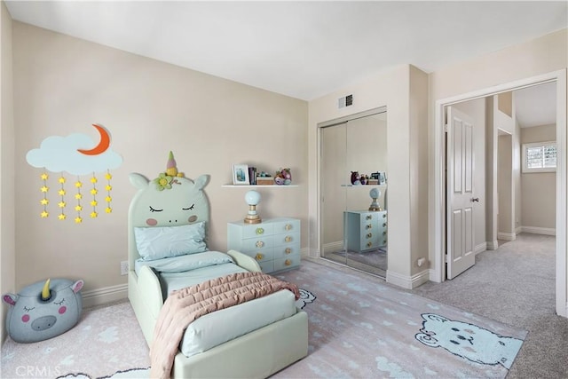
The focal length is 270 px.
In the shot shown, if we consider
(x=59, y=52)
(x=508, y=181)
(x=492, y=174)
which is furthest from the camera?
(x=508, y=181)

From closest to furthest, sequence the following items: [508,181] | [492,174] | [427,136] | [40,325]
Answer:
[40,325], [427,136], [492,174], [508,181]

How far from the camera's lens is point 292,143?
4.07 metres

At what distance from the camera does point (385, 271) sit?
3.30m

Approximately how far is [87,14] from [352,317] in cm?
329

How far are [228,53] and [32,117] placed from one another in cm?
179

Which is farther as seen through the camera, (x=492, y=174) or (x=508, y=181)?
(x=508, y=181)

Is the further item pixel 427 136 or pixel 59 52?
pixel 427 136

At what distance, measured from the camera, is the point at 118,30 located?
7.62ft

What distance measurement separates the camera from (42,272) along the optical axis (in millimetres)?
2283

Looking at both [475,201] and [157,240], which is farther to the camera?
[475,201]

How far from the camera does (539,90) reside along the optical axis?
4.47m

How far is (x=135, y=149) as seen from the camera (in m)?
2.70

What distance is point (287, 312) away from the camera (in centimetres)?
173

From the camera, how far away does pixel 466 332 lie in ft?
6.79

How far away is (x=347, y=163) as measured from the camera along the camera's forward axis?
3.82m

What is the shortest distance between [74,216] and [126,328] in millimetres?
1116

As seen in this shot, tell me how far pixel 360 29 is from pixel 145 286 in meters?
2.68

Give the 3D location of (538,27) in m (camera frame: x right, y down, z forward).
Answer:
(2.13, -1.36, 2.24)

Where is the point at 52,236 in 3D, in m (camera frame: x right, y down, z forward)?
(-2.01, 0.41, 2.32)

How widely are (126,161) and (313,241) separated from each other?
9.15 ft

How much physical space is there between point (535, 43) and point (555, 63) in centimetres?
26

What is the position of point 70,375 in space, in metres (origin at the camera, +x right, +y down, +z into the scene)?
(-1.28, 1.12, 1.61)
